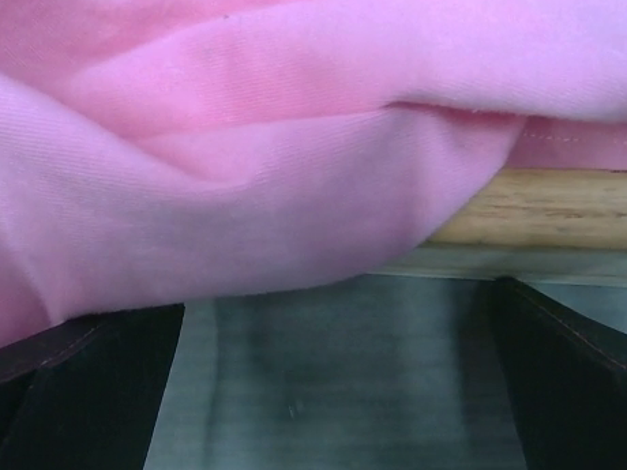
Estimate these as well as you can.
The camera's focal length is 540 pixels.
The spot at pixel (299, 412) lies at roughly 16 centimeters from the camera.
The range from the camera to the spot at pixel (168, 423) is 16 centimeters.
Relative to the camera, the spot at pixel (406, 345) sits at a depth of 15 centimeters.
Between the spot at pixel (341, 393) and the spot at pixel (372, 168), the lens is nearest to the spot at pixel (372, 168).
From the spot at pixel (299, 412) to the spot at pixel (262, 155) it is 9 centimeters.
